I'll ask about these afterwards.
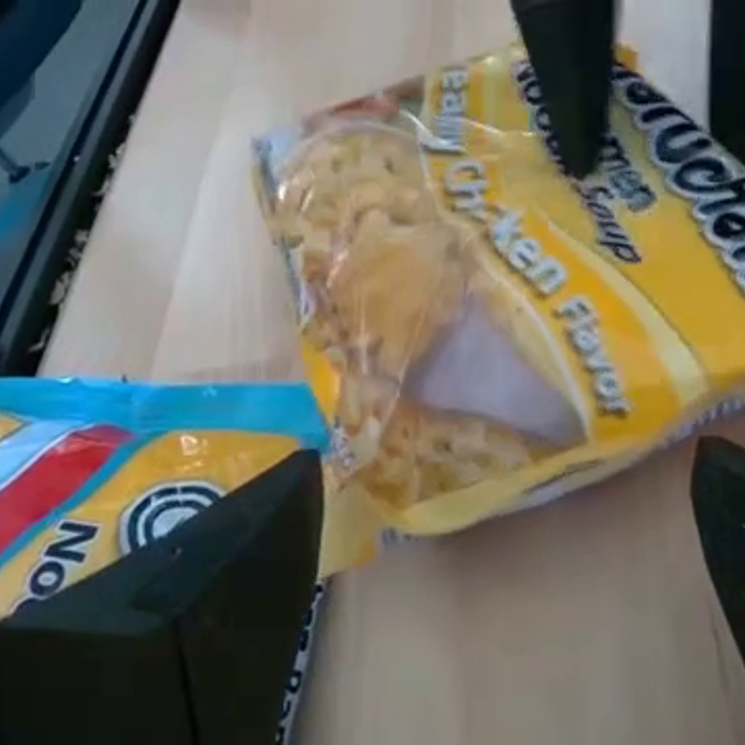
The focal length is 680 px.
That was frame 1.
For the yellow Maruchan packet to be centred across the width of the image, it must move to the left.
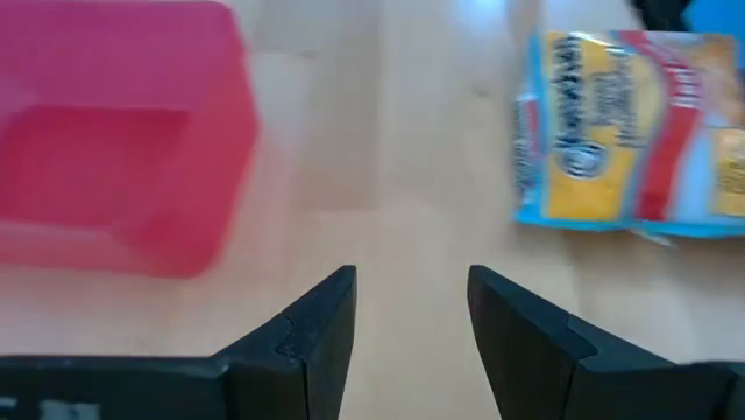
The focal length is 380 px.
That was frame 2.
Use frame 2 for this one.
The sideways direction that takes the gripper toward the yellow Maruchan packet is right.
